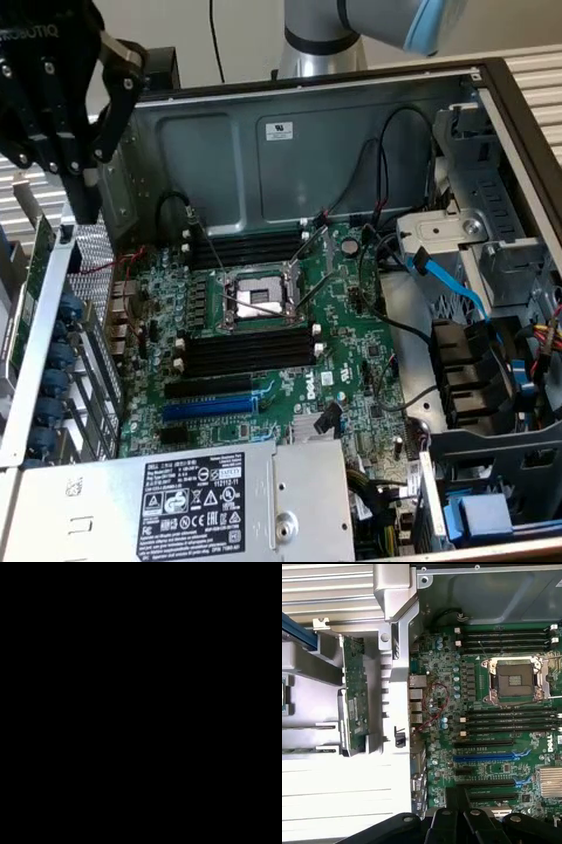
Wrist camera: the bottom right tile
Operator: The ram @ <353, 689> — depth?
a) 8.2 inches
b) 12.5 inches
Robot: b
Operator: What's the range from the camera to the grey holder @ <286, 658>?
a) 2.2 inches
b) 5.9 inches
c) 3.6 inches
d) 9.7 inches
Robot: d
Operator: How far away does the processor socket @ <514, 678> sit from the point where this was shot?
a) 3.2 inches
b) 1.5 inches
c) 13.8 inches
d) 6.6 inches
Robot: c
